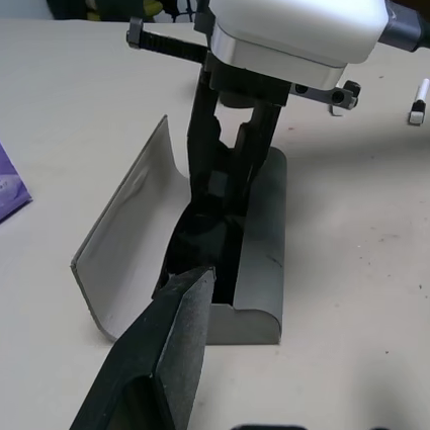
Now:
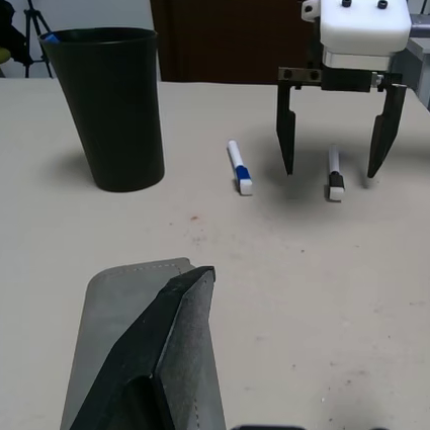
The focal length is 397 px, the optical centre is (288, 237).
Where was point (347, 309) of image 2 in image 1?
[397, 197]
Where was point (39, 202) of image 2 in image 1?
[179, 112]
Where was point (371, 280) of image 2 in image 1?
[425, 181]
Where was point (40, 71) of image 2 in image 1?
[184, 19]
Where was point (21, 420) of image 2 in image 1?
[162, 229]
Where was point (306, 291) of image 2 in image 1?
[367, 183]
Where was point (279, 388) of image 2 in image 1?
[329, 235]
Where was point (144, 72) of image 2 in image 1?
hidden
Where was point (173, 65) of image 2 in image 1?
hidden
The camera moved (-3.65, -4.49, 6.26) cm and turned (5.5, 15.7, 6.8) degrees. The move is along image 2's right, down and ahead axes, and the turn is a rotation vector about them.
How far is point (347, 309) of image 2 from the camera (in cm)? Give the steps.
Same point in image 1: (397, 197)
Lens distortion: small
With the camera's turn undone = (397, 197) rotated by (-5.5, -15.7, -6.8) degrees = (282, 230)
Parallax in y = 230 - 309 = -79 px
Pixels from centre = 230 - 237 = -7 px
Depth = (focal length · move down - pixels from centre · move ahead) / parallax = (397 · (-4.49) - (-7) · 6.26) / (-79) = (-1782.53 - (-43.82)) / (-79) = -1738.71 / (-79) = 22.0 cm
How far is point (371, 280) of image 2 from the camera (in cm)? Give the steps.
Same point in image 1: (425, 181)
Lens distortion: small
With the camera's turn undone = (425, 181) rotated by (-5.5, -15.7, -6.8) degrees = (306, 213)
Parallax in y = 213 - 280 = -67 px
Pixels from centre = 213 - 237 = -24 px
Depth = (focal length · move down - pixels from centre · move ahead) / parallax = (397 · (-4.49) - (-24) · 6.26) / (-67) = (-1782.53 - (-150.24)) / (-67) = -1632.29 / (-67) = 24.4 cm
